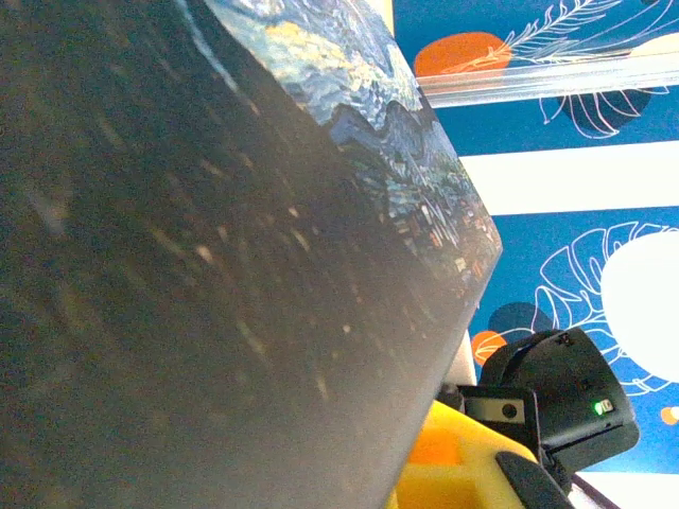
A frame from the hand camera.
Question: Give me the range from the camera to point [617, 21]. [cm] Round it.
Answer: 62 cm

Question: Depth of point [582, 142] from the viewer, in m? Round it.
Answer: 0.72 m

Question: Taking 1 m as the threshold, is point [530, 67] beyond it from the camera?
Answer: No

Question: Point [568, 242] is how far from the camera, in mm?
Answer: 702 mm

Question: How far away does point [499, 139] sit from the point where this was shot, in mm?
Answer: 744 mm

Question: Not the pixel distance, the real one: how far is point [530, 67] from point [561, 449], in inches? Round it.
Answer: 27 in

